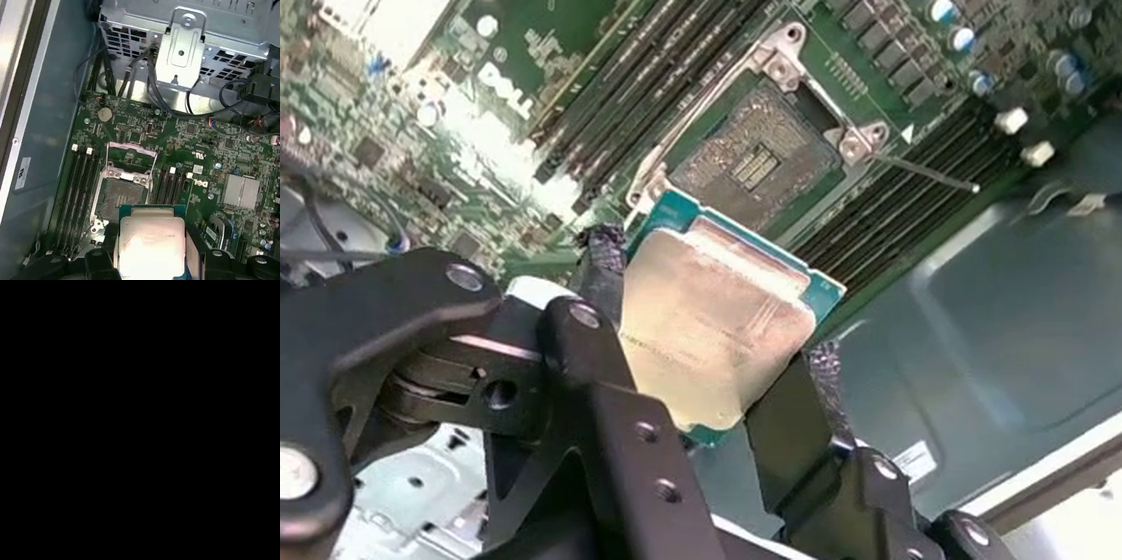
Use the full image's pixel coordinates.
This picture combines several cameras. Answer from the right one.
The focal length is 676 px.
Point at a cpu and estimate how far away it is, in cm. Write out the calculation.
Position in the image: (711, 324)
Opposite edges: (630, 259), (781, 372)
Span in pixels = √((781 - 630)² + (372 - 259)²) = 189 px
Physical span ≈ 4.2 cm
Depth = focal length · physical span / span in pixels = 676 · 4.2 / 189 = 15.0 cm
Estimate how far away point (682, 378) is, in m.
0.151
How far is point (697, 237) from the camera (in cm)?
13.7
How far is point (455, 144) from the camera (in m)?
0.298
